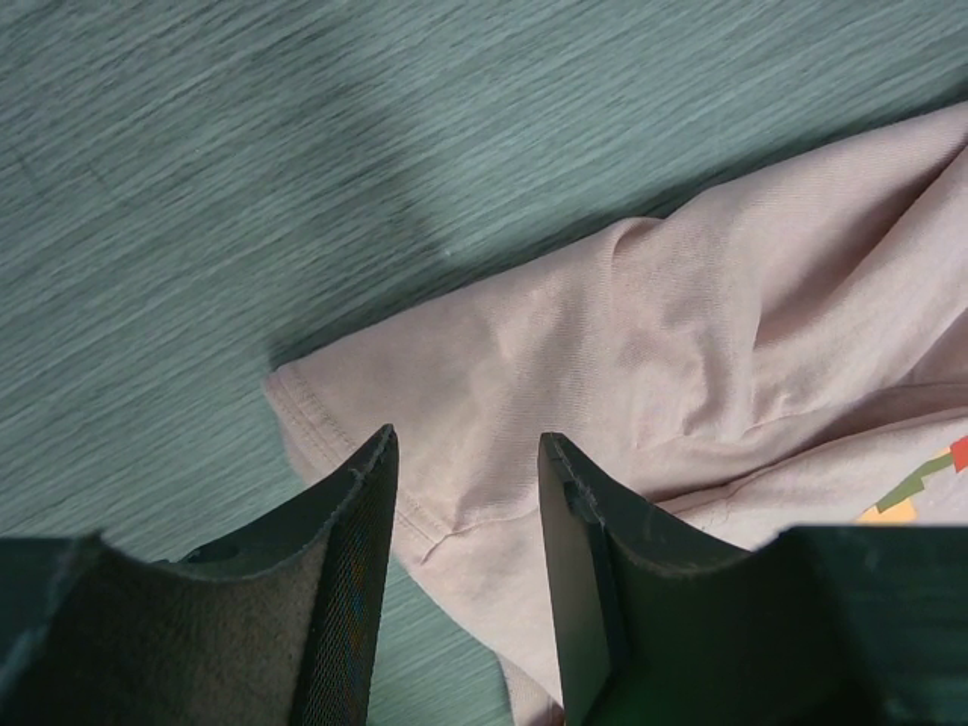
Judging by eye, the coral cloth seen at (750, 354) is 181mm from the camera.
